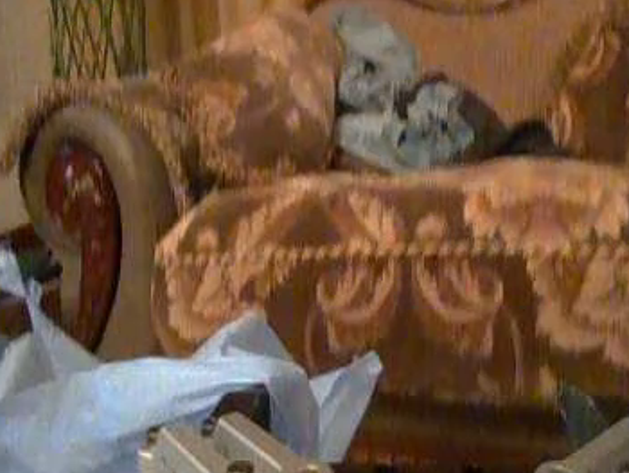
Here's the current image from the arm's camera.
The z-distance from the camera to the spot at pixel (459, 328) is 83.8 centimeters.
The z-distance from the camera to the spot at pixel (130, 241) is 112.7 centimeters.
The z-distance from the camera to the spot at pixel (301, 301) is 93.7 centimeters.
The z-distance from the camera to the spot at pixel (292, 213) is 97.7 centimeters.
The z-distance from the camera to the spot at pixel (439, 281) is 84.7 centimeters.
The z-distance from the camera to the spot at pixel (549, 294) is 78.5 centimeters.
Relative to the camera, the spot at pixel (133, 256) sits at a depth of 113.0 centimeters.
